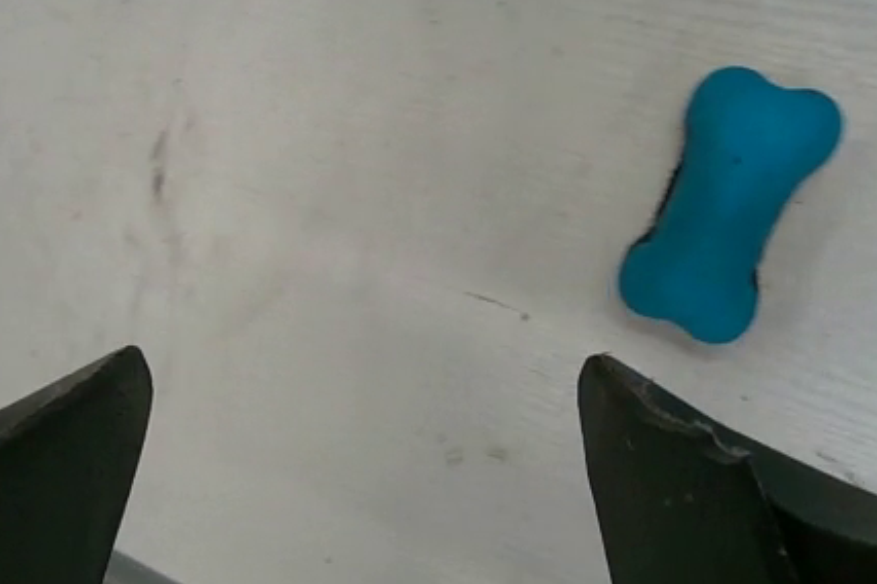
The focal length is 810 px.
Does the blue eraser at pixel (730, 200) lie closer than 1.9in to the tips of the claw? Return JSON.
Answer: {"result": false}
